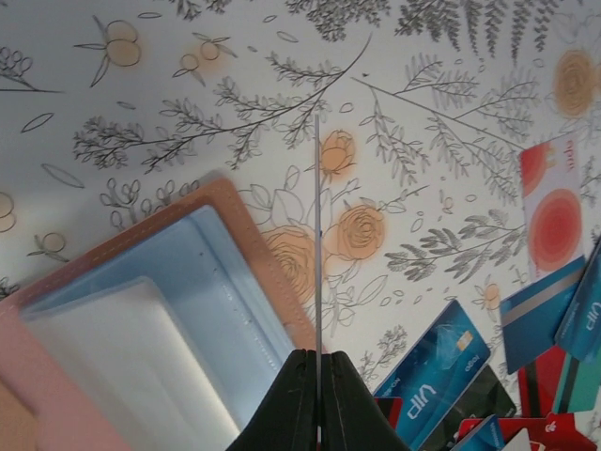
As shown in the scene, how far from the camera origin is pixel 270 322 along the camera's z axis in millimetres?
182

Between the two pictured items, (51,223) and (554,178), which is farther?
(554,178)

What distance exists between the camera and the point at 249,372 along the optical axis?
0.181 m

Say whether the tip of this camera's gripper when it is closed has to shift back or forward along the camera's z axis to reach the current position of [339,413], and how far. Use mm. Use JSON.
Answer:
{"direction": "back", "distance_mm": 32}

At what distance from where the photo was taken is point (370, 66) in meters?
0.183

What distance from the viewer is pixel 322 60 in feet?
0.568

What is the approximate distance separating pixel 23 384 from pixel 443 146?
0.207 metres

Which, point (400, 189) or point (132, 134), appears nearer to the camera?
point (132, 134)

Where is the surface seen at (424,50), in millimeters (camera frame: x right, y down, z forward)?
(60, -85, 194)

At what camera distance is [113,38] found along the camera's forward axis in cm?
14.0

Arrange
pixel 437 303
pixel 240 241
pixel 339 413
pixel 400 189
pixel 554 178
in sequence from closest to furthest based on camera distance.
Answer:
pixel 339 413
pixel 240 241
pixel 400 189
pixel 437 303
pixel 554 178

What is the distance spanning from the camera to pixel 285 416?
0.207 feet

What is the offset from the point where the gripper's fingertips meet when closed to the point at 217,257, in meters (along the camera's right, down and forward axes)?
(-0.038, -0.021, 0.072)

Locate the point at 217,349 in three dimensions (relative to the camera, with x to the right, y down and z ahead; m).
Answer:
(-0.035, 0.052, 0.173)

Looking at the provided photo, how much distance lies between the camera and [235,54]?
158 mm

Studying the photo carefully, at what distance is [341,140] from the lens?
0.598 ft

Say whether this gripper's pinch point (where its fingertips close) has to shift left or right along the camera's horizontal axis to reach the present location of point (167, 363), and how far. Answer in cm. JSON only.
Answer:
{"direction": "left", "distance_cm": 5.8}

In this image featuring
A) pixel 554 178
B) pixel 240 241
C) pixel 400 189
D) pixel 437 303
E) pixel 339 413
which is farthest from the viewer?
pixel 554 178

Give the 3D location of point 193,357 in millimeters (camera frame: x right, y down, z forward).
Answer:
(-44, 55, 169)

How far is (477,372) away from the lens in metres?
0.245

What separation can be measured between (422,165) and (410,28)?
0.213ft

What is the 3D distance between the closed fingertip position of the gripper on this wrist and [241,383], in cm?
9.7

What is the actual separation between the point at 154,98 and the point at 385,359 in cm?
16.5

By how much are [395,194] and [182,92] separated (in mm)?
108

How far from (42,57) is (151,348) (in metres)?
0.109

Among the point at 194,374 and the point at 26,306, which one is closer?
the point at 26,306
